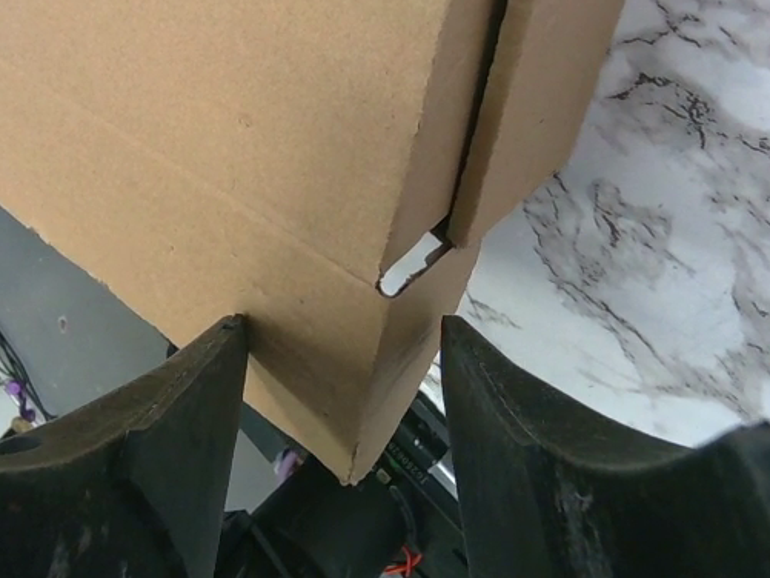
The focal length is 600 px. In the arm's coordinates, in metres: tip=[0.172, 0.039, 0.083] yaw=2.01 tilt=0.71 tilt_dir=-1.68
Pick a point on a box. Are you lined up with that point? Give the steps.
Box: pixel (234, 88)
Going straight down, the gripper lands at: (488, 215)
Gap right in the picture: about -0.015 m
Gap up in the picture: about 0.060 m
Picture right, in the arm's axes = (cos(yaw), sin(yaw)) = (cos(2.01), sin(2.01)) = (-0.425, 0.905)
Picture up, in the arm's axes = (-sin(yaw), cos(yaw)) = (-0.905, -0.425)
Move = gap right * picture right + gap up * picture up = -0.015 * (-0.425, 0.905) + 0.060 * (-0.905, -0.425) = (-0.048, -0.039) m
Goal = tip + move = (0.172, 0.039) + (-0.048, -0.039) = (0.124, 0.000) m
Distance to move = sqrt((-0.048)^2 + (-0.039)^2) = 0.062 m
Lined up (within 0.02 m)? 0.062 >= 0.02, so no
